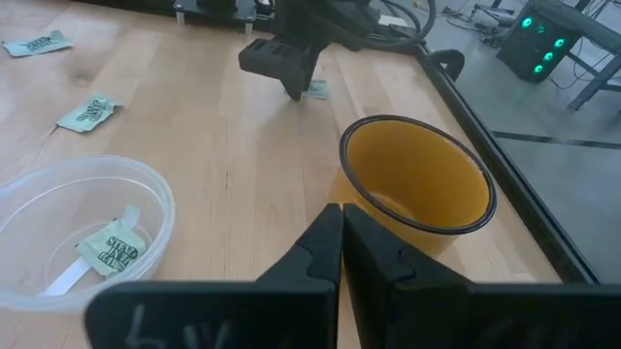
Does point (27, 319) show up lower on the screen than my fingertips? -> yes
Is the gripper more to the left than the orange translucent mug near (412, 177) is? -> yes
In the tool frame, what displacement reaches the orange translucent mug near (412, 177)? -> 79 mm to the right / 43 mm down / 162 mm forward
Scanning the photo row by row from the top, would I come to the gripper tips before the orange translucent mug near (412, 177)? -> no
